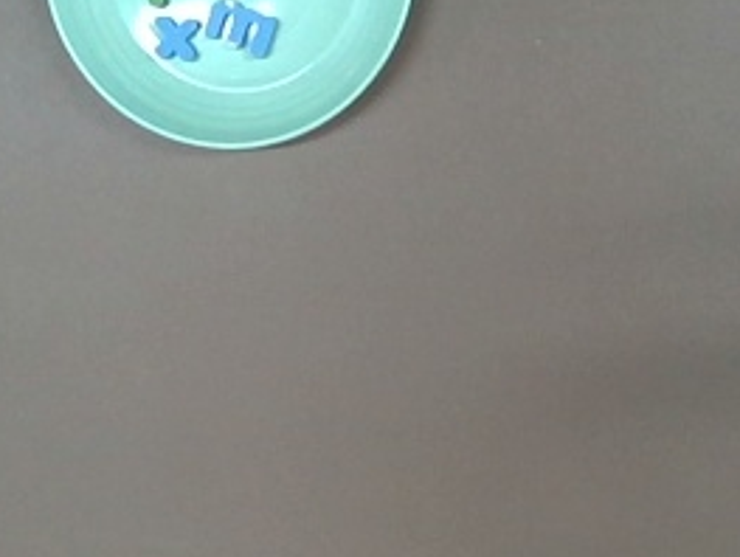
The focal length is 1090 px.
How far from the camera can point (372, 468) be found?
0.645 meters

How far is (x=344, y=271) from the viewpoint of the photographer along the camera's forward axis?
24.72 inches

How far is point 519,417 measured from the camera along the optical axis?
63.6cm

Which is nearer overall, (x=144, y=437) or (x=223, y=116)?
(x=223, y=116)

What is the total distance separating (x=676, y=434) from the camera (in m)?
0.632

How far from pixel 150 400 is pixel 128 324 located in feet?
0.155

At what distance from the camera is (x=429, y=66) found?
23.93 inches

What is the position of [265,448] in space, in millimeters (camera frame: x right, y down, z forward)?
(-62, 101, 646)

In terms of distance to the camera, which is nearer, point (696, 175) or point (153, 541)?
point (696, 175)

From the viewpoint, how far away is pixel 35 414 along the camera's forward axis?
65.0 centimetres

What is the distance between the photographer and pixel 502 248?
0.621 metres

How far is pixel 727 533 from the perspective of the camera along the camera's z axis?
2.098ft

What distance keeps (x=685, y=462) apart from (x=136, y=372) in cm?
32.6

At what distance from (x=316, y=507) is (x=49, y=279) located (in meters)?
0.207

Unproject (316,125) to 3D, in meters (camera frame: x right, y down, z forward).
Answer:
(-0.029, -0.083, 0.593)

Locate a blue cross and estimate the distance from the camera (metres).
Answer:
[175,40], 0.606 metres

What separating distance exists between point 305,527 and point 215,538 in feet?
0.182
